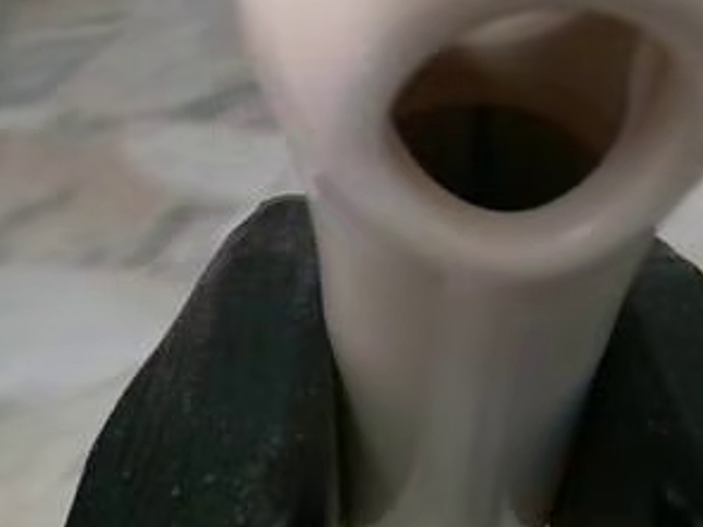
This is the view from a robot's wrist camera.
Operator: Work out how far the spot at (389, 308) is from the camera's viewpoint.
Robot: I'd estimate 6.3 cm.
Operator: What's the camera's distance to the spot at (294, 277)?
Robot: It's roughly 7.4 cm from the lens.
Operator: is the camera less than 4.4 cm away from the spot at (499, 487)
Return a boolean.
Robot: False
Operator: What is the direct line distance between the spot at (499, 487) and the spot at (468, 358)?
Robot: Looks like 1.7 cm.
Operator: Checking: how far is the spot at (511, 22) from my camera right now?
Robot: Somewhere near 6.4 cm.
Operator: dist the spot at (511, 22) to the spot at (296, 394)?
Robot: roughly 2.9 cm
